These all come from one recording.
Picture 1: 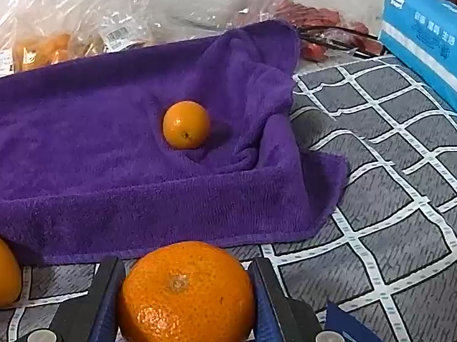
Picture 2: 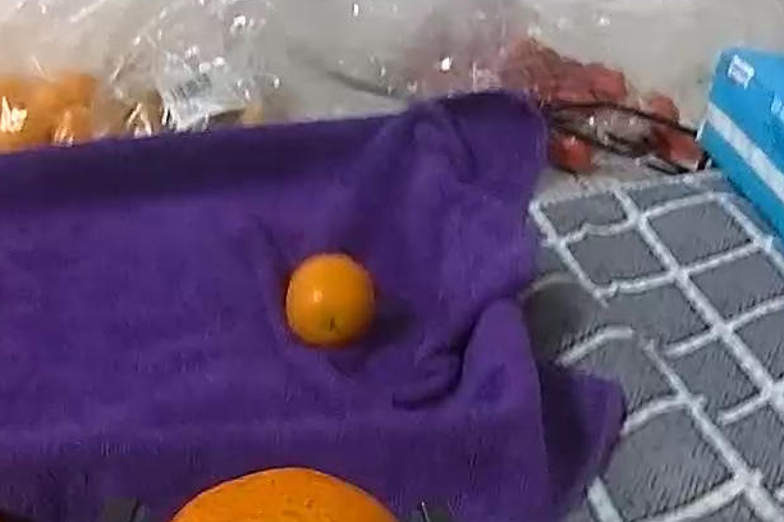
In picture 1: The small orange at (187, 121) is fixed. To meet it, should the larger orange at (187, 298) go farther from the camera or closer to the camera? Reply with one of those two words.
farther
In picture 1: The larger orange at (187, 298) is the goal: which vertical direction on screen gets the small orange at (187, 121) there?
down
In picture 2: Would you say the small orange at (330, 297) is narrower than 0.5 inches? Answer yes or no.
no
